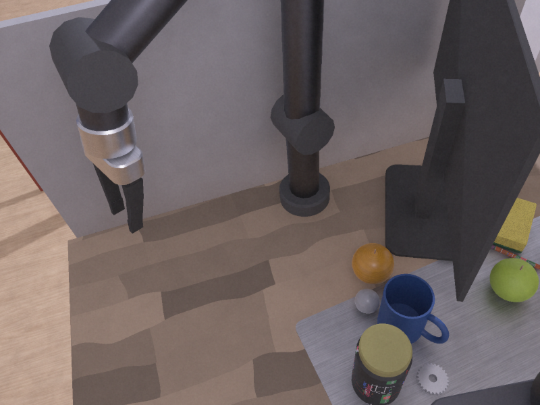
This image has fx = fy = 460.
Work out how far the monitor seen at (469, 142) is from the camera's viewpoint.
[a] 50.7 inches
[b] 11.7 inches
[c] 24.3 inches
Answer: c
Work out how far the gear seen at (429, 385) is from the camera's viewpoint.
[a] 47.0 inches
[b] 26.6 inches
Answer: b
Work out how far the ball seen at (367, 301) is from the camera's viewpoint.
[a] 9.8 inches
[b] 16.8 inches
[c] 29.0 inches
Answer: c
